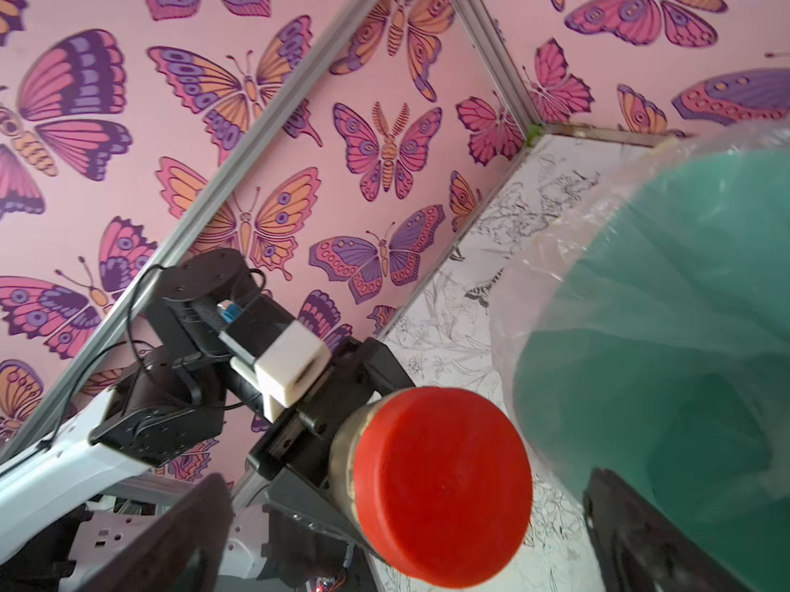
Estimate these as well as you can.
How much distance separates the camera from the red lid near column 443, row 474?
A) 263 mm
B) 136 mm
B
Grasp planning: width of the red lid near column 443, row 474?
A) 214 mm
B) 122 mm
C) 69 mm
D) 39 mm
C
